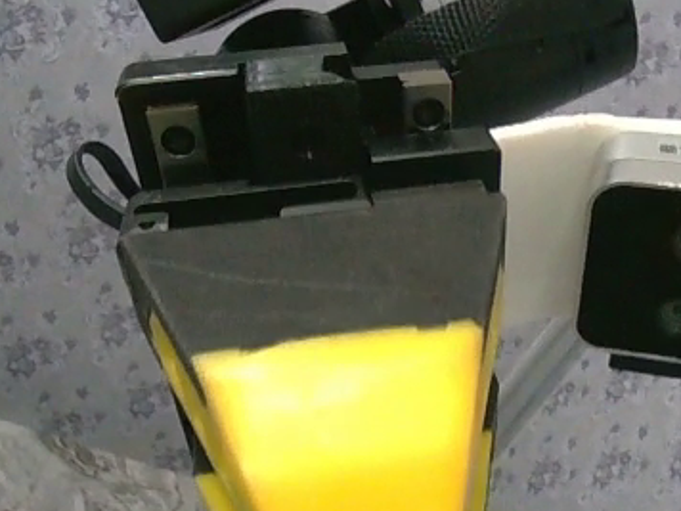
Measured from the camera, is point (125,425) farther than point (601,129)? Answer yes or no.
Yes.
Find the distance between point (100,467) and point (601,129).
Approx. 60.9cm.
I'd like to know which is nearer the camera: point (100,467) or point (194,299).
Point (194,299).
